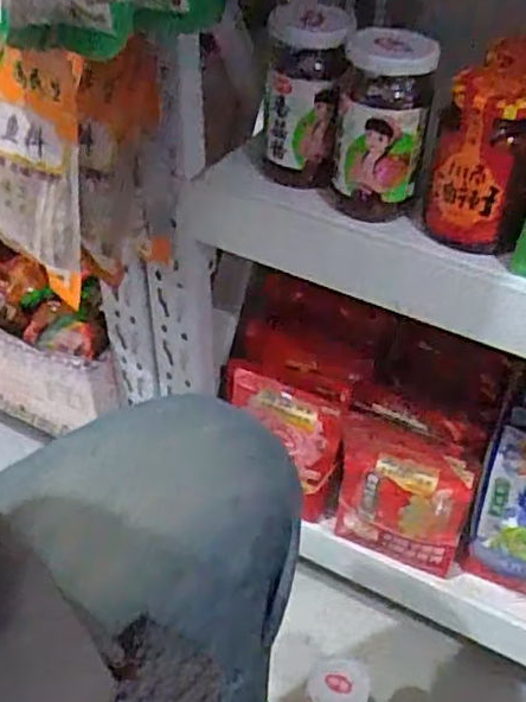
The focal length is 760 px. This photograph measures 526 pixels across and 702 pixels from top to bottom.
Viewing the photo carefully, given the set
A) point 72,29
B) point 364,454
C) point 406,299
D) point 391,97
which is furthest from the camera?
point 364,454

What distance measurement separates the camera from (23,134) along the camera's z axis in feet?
1.652

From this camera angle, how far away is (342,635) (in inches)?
34.74

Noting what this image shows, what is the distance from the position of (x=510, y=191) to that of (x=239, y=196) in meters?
0.199

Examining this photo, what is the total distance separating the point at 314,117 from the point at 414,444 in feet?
0.964

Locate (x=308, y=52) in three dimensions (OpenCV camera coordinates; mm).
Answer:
(30, -194, 493)

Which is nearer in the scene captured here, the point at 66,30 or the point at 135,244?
the point at 66,30

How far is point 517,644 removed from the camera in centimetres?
70.0

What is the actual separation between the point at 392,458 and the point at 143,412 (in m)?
0.273

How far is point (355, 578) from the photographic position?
0.760 meters

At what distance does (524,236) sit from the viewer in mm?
472

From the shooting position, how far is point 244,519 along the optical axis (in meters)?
0.402

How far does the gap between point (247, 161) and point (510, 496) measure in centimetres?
40.6

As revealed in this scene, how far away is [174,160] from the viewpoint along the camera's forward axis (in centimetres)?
57.6

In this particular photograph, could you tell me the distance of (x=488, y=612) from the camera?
70.1 centimetres

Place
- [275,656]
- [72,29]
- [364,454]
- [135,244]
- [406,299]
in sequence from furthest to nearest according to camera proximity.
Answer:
[275,656]
[364,454]
[135,244]
[406,299]
[72,29]

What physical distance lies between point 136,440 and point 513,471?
45.5cm

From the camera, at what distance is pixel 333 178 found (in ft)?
1.741

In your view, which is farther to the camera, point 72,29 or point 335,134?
point 335,134

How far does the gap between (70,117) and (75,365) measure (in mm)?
319

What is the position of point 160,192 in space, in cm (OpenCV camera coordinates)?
(-7.7, -11.9, 57.6)

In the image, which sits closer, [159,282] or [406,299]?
[406,299]

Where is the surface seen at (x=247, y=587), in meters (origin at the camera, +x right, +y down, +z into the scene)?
(-0.009, 0.128, 0.413)
